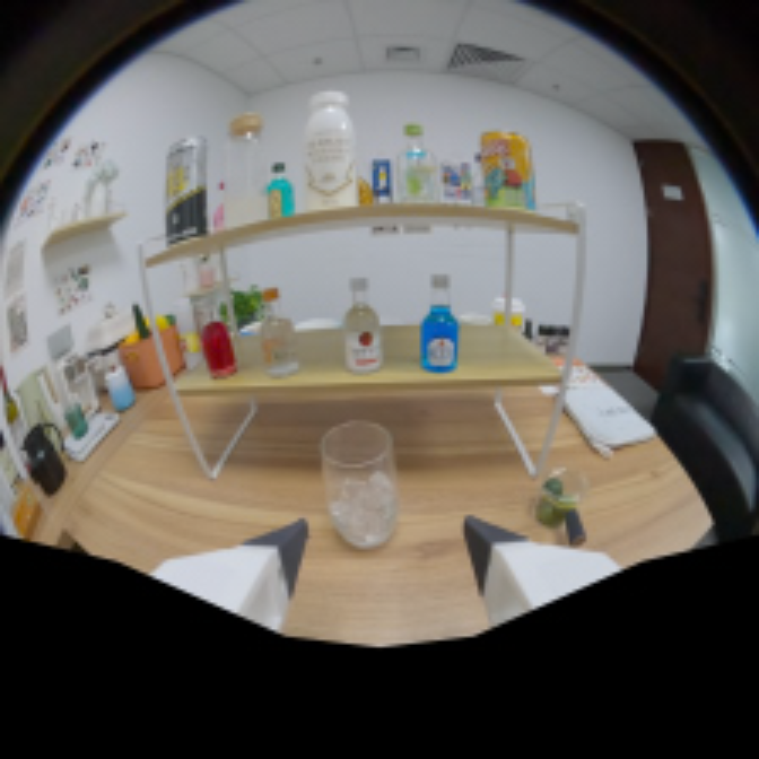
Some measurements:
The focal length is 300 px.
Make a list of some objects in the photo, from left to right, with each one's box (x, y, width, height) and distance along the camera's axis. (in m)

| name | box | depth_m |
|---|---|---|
| two-tier wooden shelf | [139, 203, 447, 275] | 0.342 |
| black and silver can | [166, 136, 41, 108] | 0.232 |
| red bottle | [197, 302, 40, 78] | 0.311 |
| clear liquor bottle | [261, 288, 37, 88] | 0.295 |
| small teal bottle | [268, 163, 27, 57] | 0.317 |
| white bottle | [305, 91, 54, 119] | 0.217 |
| clear glass cup | [322, 420, 74, 129] | 0.296 |
| clear liquor bottle | [342, 278, 41, 95] | 0.300 |
| clear liquor bottle | [396, 125, 41, 78] | 0.219 |
| small teal bottle | [420, 274, 37, 99] | 0.288 |
| clear glass cup | [535, 468, 55, 61] | 0.288 |

